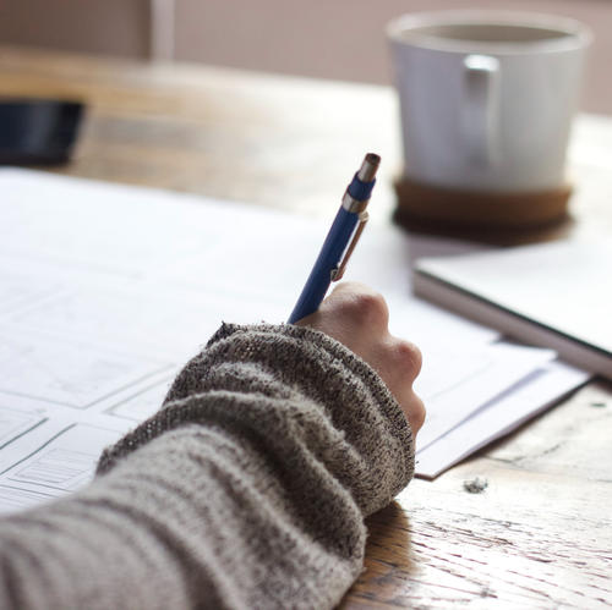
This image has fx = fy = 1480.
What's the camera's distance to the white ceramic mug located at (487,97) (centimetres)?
Roughly 71.6 centimetres
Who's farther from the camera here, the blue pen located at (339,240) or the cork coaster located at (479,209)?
The cork coaster
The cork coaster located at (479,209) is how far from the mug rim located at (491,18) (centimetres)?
Roughly 12.8 centimetres
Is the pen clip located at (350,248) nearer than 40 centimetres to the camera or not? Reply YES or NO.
NO
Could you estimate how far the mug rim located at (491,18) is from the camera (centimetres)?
Roughly 81.9 centimetres
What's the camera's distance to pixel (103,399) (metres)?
Roughly 0.542 metres
